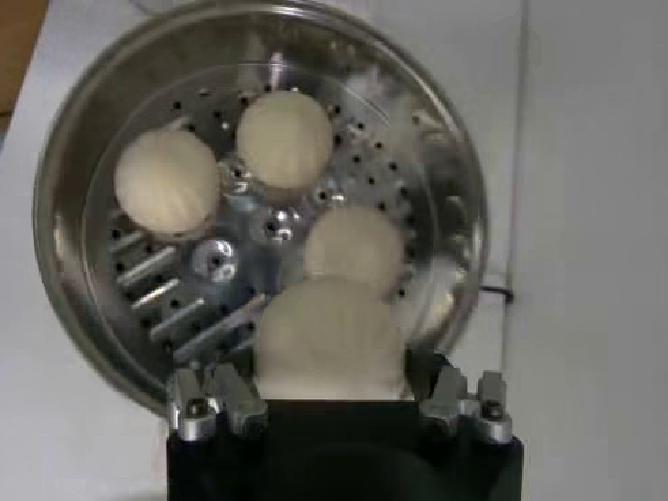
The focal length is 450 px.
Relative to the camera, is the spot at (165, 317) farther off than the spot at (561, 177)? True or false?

false

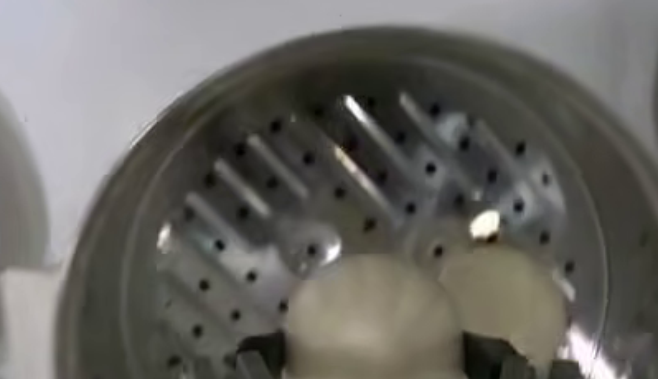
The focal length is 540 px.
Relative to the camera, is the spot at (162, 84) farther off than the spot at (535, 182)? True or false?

true

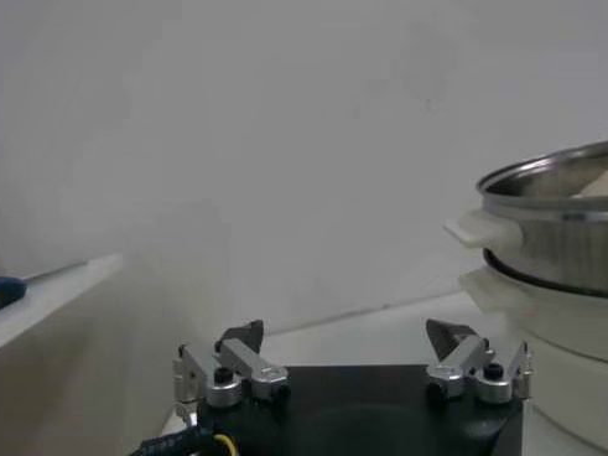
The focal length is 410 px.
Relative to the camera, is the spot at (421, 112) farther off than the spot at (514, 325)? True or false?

true

